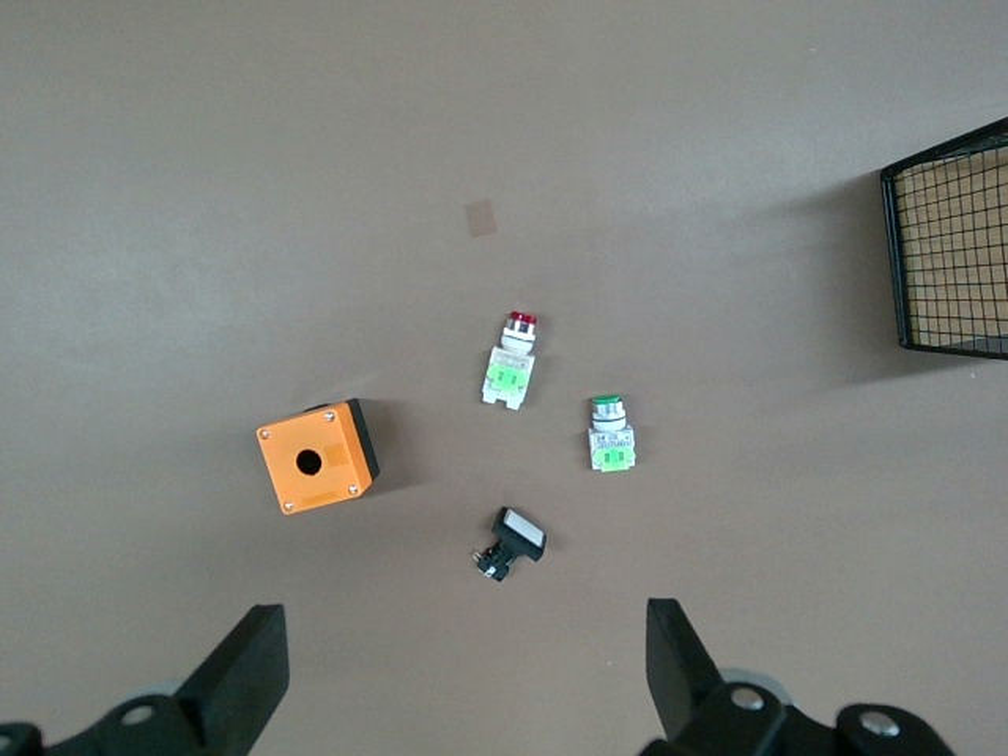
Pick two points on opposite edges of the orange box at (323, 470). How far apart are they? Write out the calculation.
Real size: about 7.8 cm
Endpoints: (305, 412), (334, 502)
Apparent size = sqrt((334 - 305)^2 + (502 - 412)^2) = 95 px
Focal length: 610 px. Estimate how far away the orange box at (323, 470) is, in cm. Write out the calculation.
Distance from the camera = focal length * real size / apparent size = 610 * 7.8 / 95 = 50.1 cm
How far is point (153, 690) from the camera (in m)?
0.607
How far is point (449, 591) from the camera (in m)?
0.580
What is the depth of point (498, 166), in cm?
52.4
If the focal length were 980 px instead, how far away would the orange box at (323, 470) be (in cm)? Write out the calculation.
Distance from the camera = focal length * real size / apparent size = 980 * 7.8 / 95 = 80.5 cm
